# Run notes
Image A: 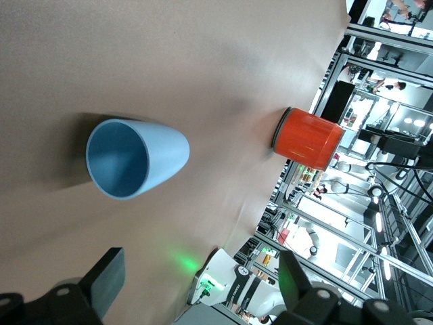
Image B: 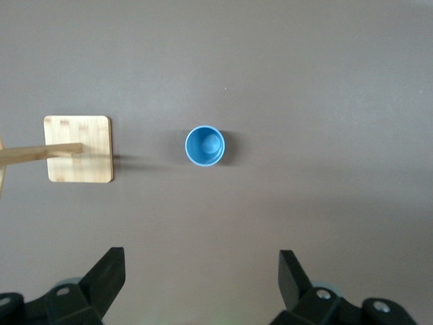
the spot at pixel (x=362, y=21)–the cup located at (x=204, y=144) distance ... 0.435 metres
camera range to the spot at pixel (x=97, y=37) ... 0.593 metres
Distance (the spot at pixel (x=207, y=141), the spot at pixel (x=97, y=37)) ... 0.345 metres
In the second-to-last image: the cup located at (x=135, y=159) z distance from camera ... 0.318 metres
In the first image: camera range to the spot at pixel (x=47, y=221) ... 0.257 metres
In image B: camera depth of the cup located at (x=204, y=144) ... 0.613 metres
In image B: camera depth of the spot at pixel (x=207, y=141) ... 0.611 metres
